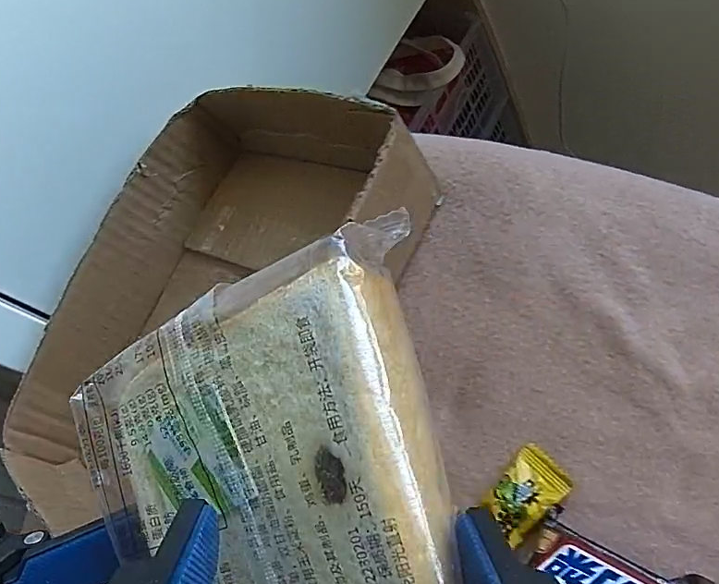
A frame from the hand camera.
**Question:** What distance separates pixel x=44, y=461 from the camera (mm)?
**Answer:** 309 mm

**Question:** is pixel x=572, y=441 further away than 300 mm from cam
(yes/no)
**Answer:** No

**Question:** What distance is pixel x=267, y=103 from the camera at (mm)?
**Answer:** 287 mm

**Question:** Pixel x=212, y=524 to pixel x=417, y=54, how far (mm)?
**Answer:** 684 mm

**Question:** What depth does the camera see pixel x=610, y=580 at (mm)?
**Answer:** 172 mm

